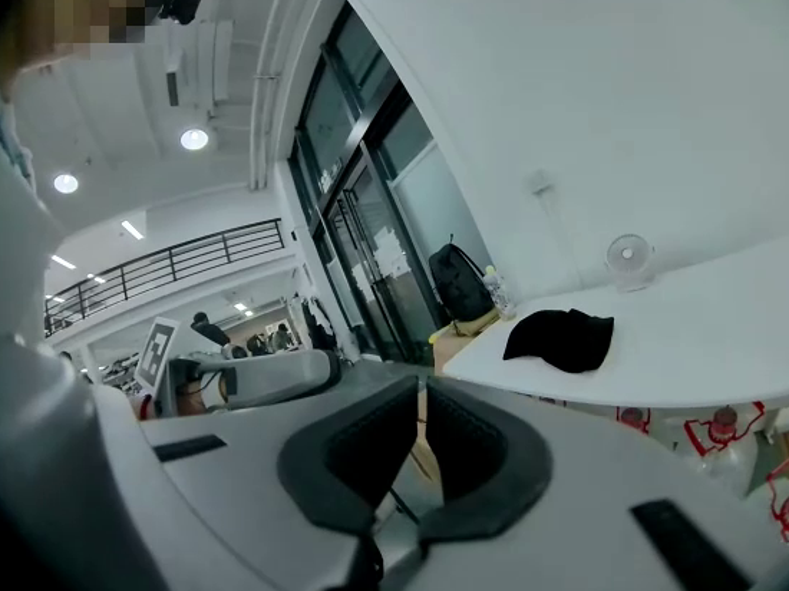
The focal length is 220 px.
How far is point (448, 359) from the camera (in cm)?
110.7
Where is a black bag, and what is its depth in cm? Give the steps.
Position in the image: (458, 277)
Endpoints: (445, 246), (473, 319)
Size in pixels = √((473 - 445)² + (319 - 246)²) = 78 px
True size ≈ 40.8 cm
Depth = focal length · true size / size in pixels = 220 · 40.8 / 78 = 115.1 cm
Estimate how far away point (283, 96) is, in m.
2.725
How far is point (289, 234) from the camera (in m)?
4.256
